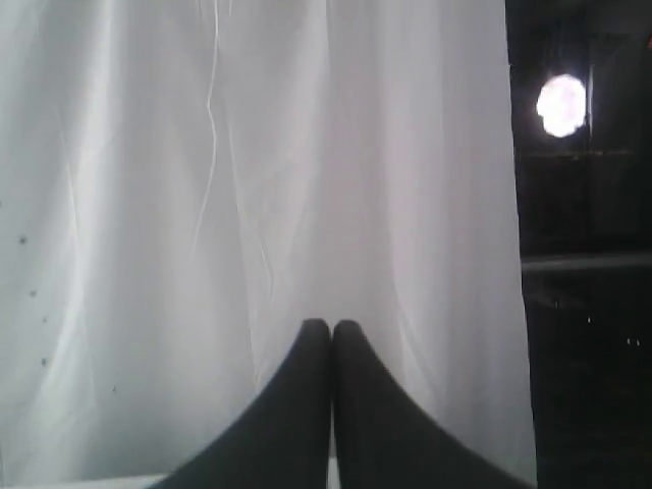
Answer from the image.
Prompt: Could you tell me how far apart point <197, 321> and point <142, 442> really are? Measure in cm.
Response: 22.2 centimeters

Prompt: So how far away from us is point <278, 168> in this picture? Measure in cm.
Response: 79.3 centimeters

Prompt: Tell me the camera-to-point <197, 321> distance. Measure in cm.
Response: 81.4 centimeters

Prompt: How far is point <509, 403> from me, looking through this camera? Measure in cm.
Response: 81.5 centimeters

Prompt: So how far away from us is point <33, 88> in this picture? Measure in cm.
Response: 79.1 centimeters

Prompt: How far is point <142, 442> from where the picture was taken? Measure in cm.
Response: 83.2 centimeters

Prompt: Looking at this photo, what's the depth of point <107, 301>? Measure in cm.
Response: 81.5 centimeters

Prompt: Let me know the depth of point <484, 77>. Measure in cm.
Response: 76.5 centimeters

